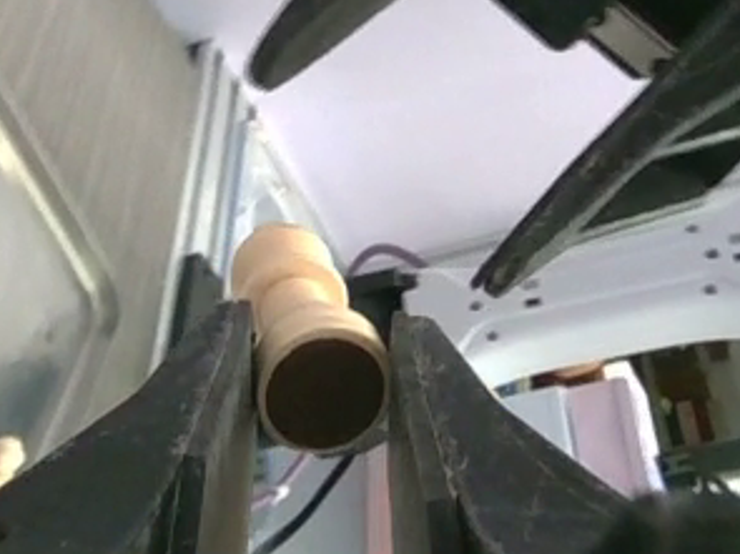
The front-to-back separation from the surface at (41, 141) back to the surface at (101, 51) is 9.1 cm.
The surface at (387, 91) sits 86.5 cm from the camera.
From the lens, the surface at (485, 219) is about 97.9 cm away.
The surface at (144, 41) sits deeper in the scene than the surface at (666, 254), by 16.2 cm.
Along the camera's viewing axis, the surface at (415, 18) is 81.2 cm out.
